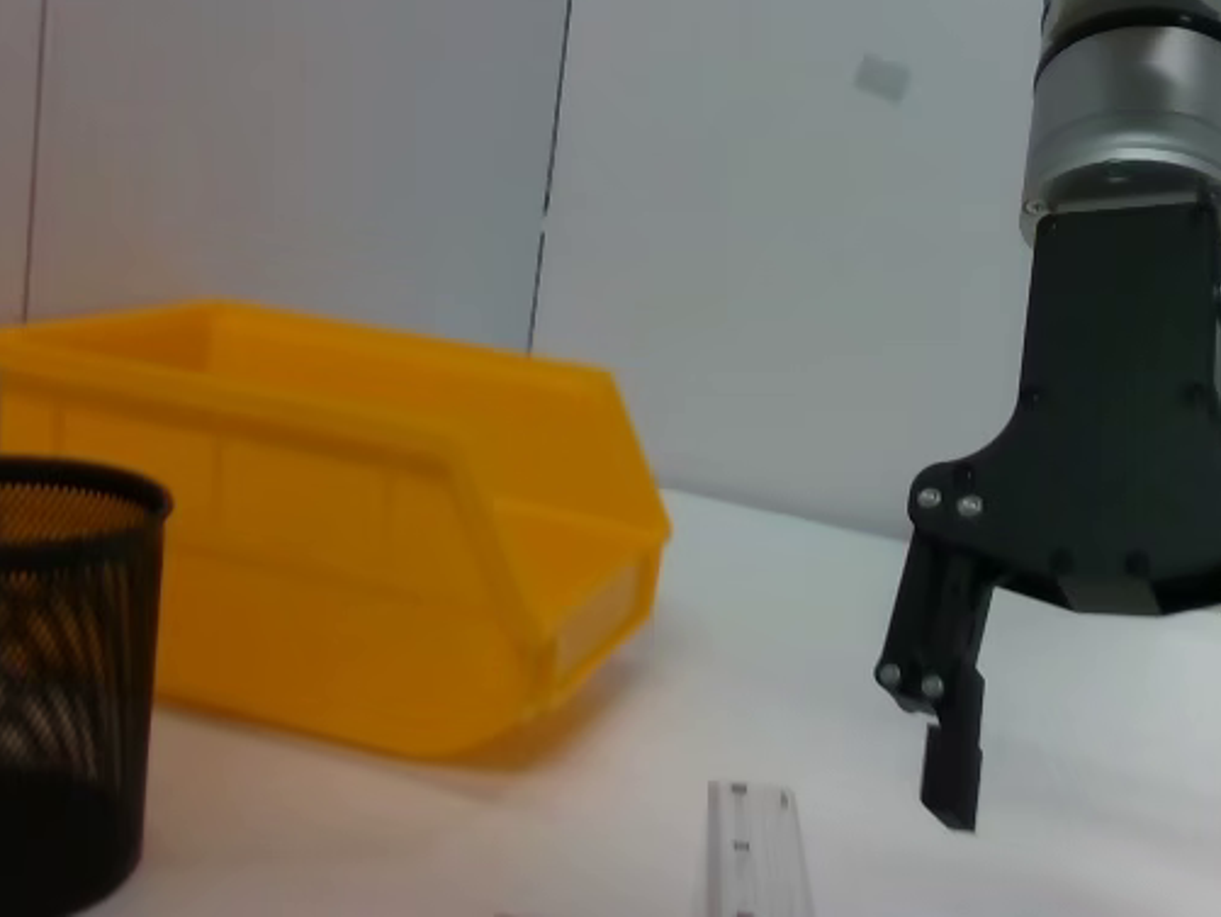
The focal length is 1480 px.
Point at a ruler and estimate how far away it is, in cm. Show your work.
Pixel: (767, 859)
Endpoints: (706, 848), (803, 848)
Size in the image = 803 - 706 = 97 px
Physical size ≈ 3.1 cm
Depth = focal length × physical size / size in the image = 1480 × 3.1 / 97 = 47.3 cm
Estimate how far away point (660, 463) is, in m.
0.92
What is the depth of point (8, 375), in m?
0.51
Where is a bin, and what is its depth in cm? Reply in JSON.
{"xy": [317, 553], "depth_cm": 49.0}
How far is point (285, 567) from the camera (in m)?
0.49
